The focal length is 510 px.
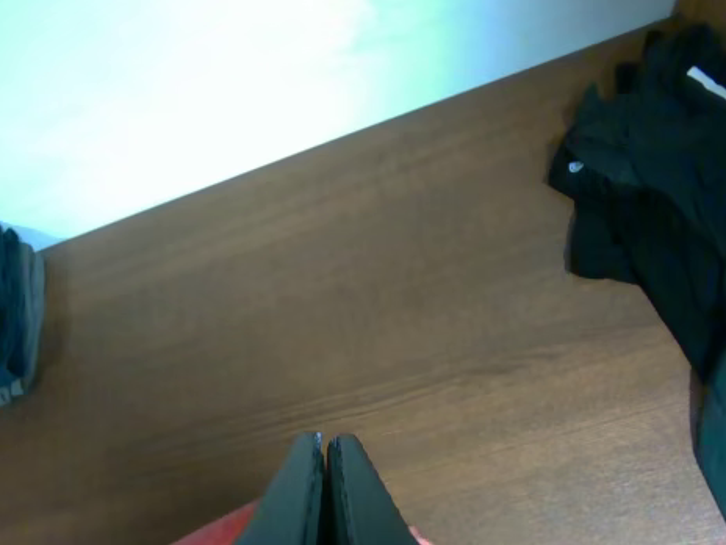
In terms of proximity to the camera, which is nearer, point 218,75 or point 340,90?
point 218,75

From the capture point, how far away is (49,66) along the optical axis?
57.1 cm

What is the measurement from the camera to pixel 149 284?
0.70 meters

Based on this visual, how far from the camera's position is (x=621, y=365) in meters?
0.52

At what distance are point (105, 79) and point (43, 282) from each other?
0.34 meters

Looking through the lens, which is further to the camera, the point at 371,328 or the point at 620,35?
the point at 620,35

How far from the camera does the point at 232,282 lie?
67.1cm

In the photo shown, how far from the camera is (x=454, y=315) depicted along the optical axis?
583 millimetres

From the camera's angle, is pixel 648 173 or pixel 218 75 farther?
pixel 218 75

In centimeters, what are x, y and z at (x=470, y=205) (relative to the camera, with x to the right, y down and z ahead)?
(13.4, -8.4, 65.7)

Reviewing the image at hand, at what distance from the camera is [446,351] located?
1.846 ft

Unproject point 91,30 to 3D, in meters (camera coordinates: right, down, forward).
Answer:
(-0.310, -0.276, 0.553)

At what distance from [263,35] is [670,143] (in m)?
0.49

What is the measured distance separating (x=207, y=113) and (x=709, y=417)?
2.171 feet

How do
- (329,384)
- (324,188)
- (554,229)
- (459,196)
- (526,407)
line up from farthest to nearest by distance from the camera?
(324,188), (459,196), (554,229), (329,384), (526,407)

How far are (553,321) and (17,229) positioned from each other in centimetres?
77.3

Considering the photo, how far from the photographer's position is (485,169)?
68.2 cm

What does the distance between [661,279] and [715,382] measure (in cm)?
11.4

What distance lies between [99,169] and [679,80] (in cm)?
76.9

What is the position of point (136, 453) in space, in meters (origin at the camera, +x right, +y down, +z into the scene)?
(-0.264, 0.211, 0.570)

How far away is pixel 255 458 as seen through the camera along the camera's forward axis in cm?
54.1

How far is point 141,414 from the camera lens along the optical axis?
0.60 metres

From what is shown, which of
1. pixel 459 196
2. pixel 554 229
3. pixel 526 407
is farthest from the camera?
pixel 459 196
